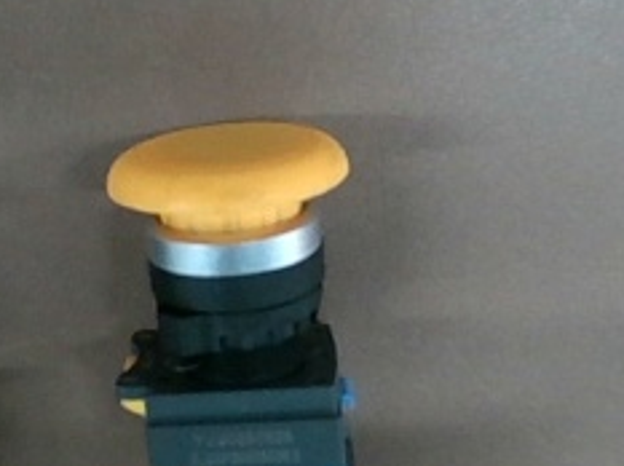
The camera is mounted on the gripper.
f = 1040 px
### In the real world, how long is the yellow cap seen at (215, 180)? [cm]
about 3.9 centimeters

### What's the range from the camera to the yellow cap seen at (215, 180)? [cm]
about 16.4 centimeters

